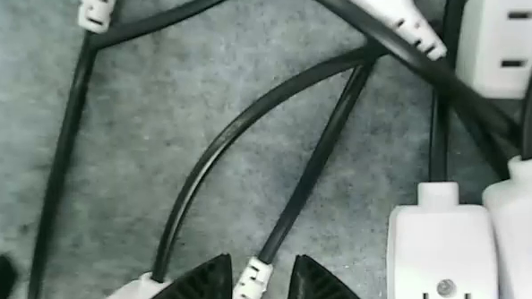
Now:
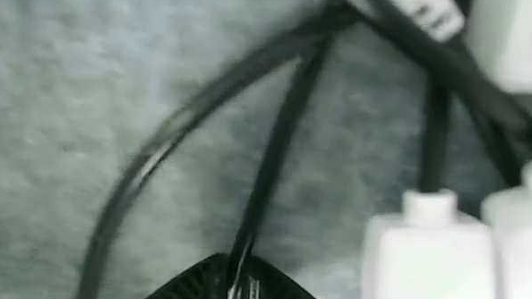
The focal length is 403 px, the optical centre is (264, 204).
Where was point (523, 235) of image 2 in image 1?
[512, 212]
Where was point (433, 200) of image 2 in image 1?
[440, 187]
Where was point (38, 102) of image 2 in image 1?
[155, 111]
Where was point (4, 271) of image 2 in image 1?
[106, 240]
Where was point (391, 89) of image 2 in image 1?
[406, 106]
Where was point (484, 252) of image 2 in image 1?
[482, 228]
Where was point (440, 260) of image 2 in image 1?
[446, 234]
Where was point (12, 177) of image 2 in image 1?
[128, 165]
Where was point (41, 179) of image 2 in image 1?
[147, 167]
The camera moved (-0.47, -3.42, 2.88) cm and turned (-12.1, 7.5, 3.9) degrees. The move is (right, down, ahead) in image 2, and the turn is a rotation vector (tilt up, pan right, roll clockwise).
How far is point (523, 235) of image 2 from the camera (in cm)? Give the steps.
Same point in image 1: (512, 212)
Lens distortion: small
Corrected for the turn = (512, 212) rotated by (12.1, -7.5, -3.9) degrees = (446, 114)
Parallax in y = 114 - 235 = -121 px
Pixels from centre = 114 - 204 = -90 px
Depth = (focal length * move down - pixels from centre * move ahead) / parallax = (403 * (-3.42) - (-90) * 2.88) / (-121) = (-1378.26 - (-259.2)) / (-121) = -1119.06 / (-121) = 9.2 cm
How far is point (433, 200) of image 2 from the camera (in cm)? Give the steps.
Same point in image 1: (440, 187)
Lens distortion: small
Corrected for the turn = (440, 187) rotated by (12.1, -7.5, -3.9) degrees = (381, 92)
Parallax in y = 92 - 200 = -108 px
Pixels from centre = 92 - 204 = -112 px
Depth = (focal length * move down - pixels from centre * move ahead) / parallax = (403 * (-3.42) - (-112) * 2.88) / (-108) = (-1378.26 - (-322.56)) / (-108) = -1055.7 / (-108) = 9.8 cm
